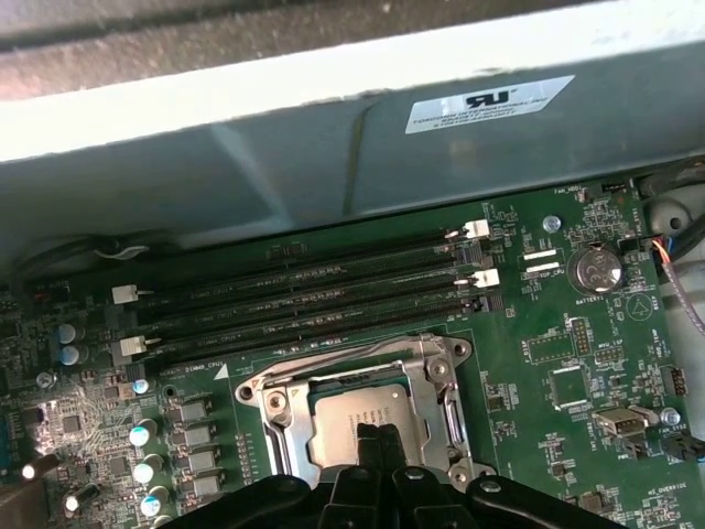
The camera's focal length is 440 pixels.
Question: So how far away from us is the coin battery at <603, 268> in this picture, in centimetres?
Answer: Approx. 18.9 cm.

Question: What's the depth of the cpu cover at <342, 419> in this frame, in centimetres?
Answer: Approx. 17.9 cm.

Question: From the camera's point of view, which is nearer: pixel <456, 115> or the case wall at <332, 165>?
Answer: Pixel <456, 115>.

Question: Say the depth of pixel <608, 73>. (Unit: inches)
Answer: Approx. 3.2 in.

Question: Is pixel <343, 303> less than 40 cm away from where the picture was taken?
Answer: Yes.

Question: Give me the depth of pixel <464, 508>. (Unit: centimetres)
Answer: Approx. 9.6 cm.

